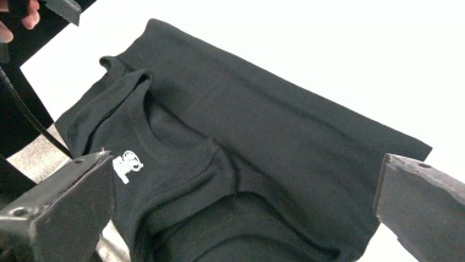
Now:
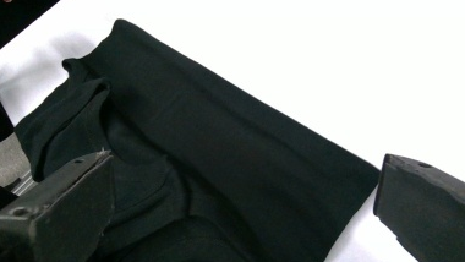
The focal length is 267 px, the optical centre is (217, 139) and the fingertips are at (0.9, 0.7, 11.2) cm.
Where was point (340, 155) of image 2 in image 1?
[384, 132]
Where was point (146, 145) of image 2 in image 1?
[189, 130]
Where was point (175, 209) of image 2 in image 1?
[224, 186]
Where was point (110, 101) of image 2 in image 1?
[150, 91]
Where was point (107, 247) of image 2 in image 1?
[158, 223]
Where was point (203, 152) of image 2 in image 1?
[245, 135]
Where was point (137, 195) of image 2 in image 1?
[184, 175]
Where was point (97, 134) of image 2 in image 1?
[140, 121]
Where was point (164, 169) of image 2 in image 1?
[210, 150]
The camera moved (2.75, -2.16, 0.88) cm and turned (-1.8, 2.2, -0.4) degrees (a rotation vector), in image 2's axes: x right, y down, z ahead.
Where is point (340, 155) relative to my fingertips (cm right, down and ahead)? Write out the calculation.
Same point in image 1: (384, 132)
Lens distortion: small
With the camera's turn undone = (384, 132) rotated by (1.8, -2.2, 0.4) degrees = (370, 125)
Shift in x = 370 - 340 = 30 px
Pixels from centre = 370 - 217 = 153 px
Depth = (focal length * move right - pixels from centre * move ahead) / shift = (267 * 2.75 - 153 * 0.88) / 30 = (734.25 - 134.64) / 30 = 599.61 / 30 = 20.0 cm
Right of the camera = (x - centre x) * depth / focal length = (340 - 217) * 20.0 / 267 = 9.2 cm
Down from the camera = (y - centre y) * depth / focal length = (155 - 139) * 20.0 / 267 = 1.2 cm
From the fingertips = (right, down, depth) - fingertips = (9.2, 1.2, 20.0) - (0.9, 0.7, 11.2) = (8.3, 0.5, 8.8) cm
Would the fingertips close on that exact spot? no
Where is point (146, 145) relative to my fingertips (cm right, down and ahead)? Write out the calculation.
Same point in image 1: (189, 130)
Lens distortion: small
With the camera's turn undone = (189, 130) rotated by (1.8, -2.2, 0.4) degrees = (179, 121)
Shift in x = 179 - 146 = 33 px
Pixels from centre = 179 - 217 = -38 px
Depth = (focal length * move right - pixels from centre * move ahead) / shift = (267 * 2.75 - (-38) * 0.88) / 33 = (734.25 - (-33.44)) / 33 = 767.69 / 33 = 23.3 cm
Right of the camera = (x - centre x) * depth / focal length = (146 - 217) * 23.3 / 267 = -6.2 cm
Down from the camera = (y - centre y) * depth / focal length = (145 - 139) * 23.3 / 267 = 0.5 cm
From the fingertips = (right, down, depth) - fingertips = (-6.2, 0.5, 23.3) - (0.9, 0.7, 11.2) = (-7.1, -0.2, 12.1) cm
Would the fingertips close on that exact spot? no
